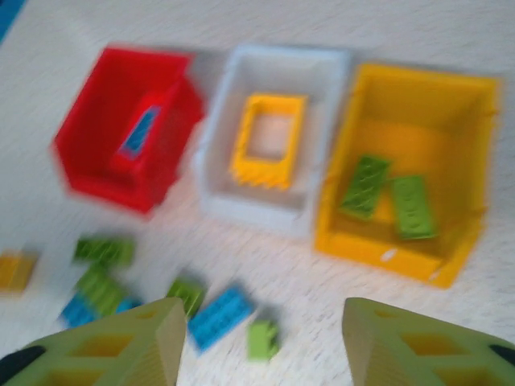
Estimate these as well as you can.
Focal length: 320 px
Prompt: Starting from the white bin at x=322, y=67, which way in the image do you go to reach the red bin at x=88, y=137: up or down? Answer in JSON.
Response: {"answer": "down"}

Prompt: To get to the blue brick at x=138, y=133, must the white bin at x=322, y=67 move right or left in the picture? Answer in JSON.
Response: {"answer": "left"}

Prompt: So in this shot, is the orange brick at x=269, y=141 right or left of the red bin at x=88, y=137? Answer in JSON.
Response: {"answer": "right"}

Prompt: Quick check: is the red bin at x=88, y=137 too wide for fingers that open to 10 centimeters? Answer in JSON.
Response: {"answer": true}

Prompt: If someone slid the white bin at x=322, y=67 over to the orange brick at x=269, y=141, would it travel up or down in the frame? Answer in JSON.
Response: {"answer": "down"}

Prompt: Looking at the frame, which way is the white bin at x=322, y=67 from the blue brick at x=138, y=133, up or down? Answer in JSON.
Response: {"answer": "up"}

